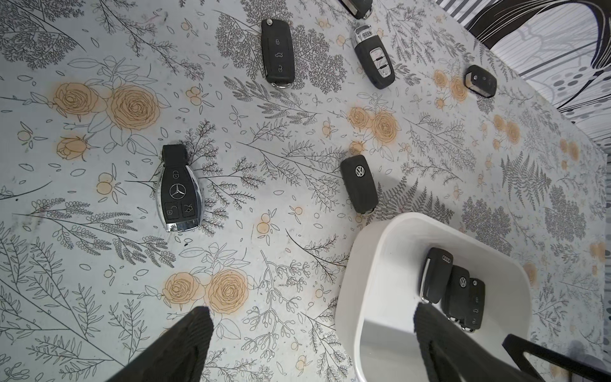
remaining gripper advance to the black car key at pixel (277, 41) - 8 inches
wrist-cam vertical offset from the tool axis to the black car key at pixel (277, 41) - Up 5 inches
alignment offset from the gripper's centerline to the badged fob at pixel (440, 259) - Right 7 inches and down 4 inches
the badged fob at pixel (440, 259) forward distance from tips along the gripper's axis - 6 inches
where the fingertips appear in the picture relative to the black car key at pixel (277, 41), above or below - Below
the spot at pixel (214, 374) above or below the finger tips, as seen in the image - Below
